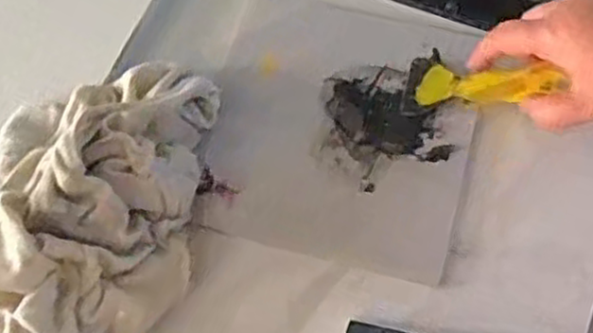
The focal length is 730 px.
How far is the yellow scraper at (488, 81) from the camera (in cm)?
53.4
